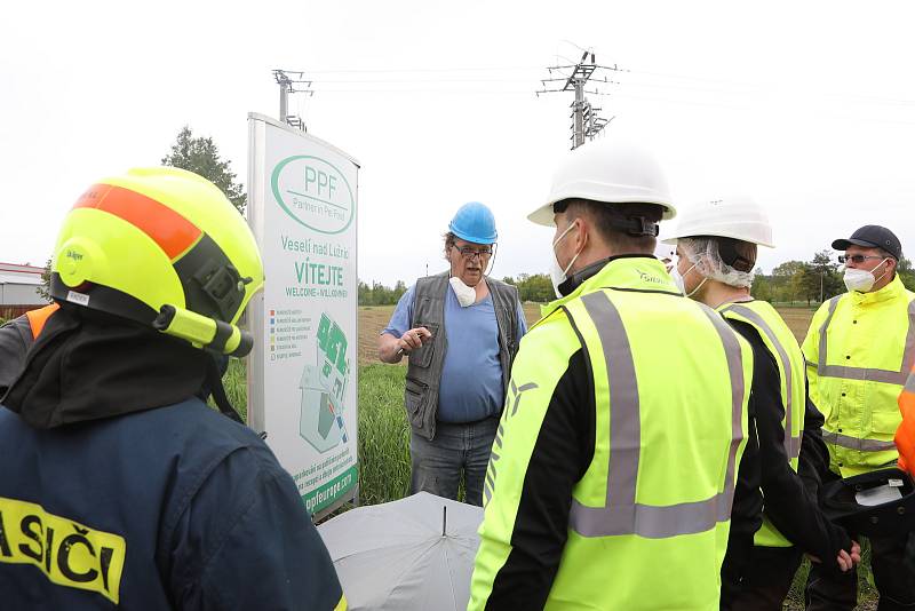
### Guess how far the black baseball cap is from the lens.
About 2.78 m.

### width of the man in blue hard hat near (456, 359)?
About 0.47 m.

### What does the yellow and orange helmet measure across?
About 0.22 m.

### I'd like the real length of the white face mask near (557, 268), please.
About 0.15 m.

### Between the white hard hat near (607, 179) and the yellow and orange helmet, what's closest to the camera?
The yellow and orange helmet.

